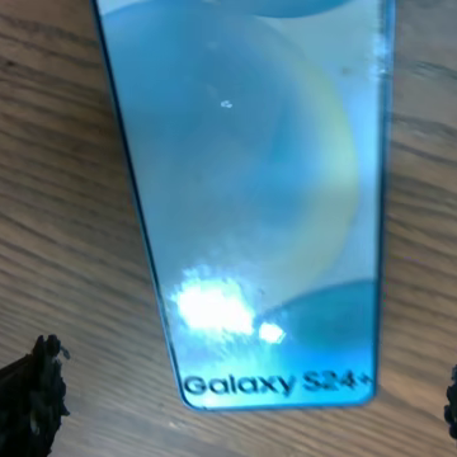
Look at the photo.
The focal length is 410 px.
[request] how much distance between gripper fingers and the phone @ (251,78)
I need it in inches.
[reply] Close to 3 inches.
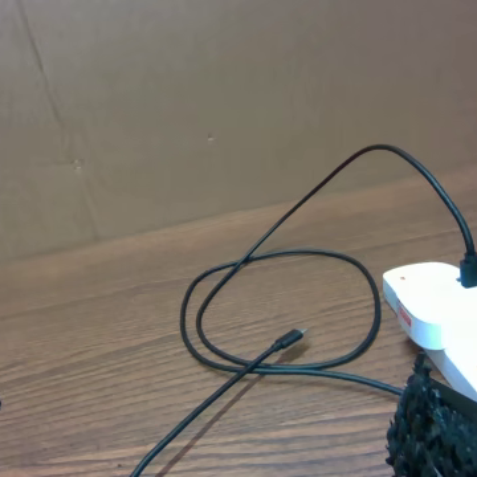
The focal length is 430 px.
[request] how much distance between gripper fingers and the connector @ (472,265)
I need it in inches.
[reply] Close to 10 inches.
